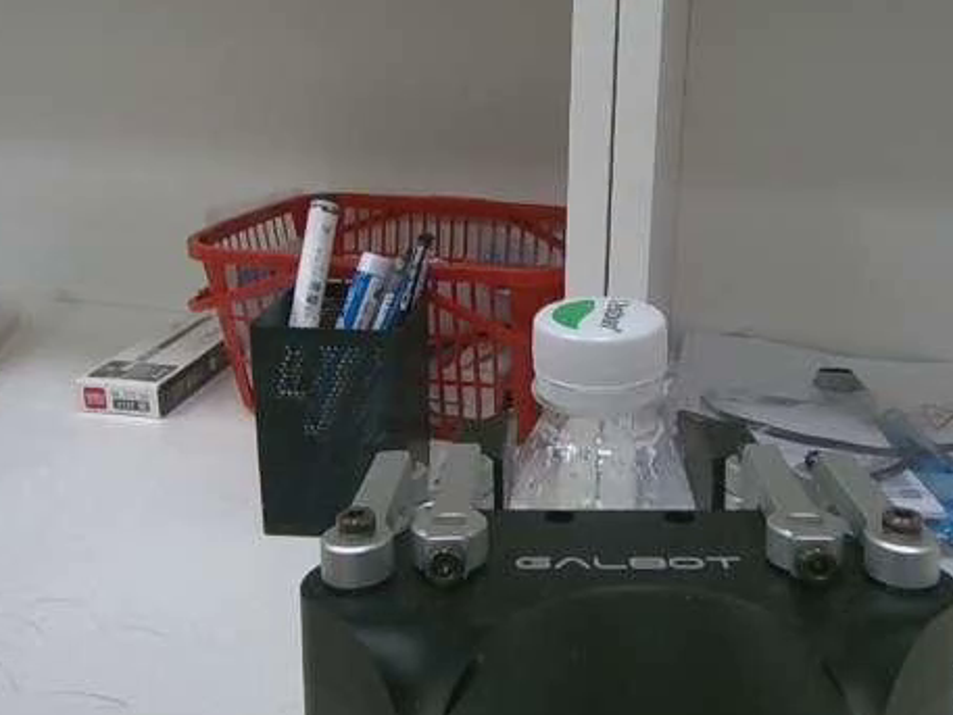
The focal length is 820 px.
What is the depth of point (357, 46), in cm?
61.4
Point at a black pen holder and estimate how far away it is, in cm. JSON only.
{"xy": [336, 409], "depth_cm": 38.3}
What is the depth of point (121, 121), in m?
0.670
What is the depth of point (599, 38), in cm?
34.5
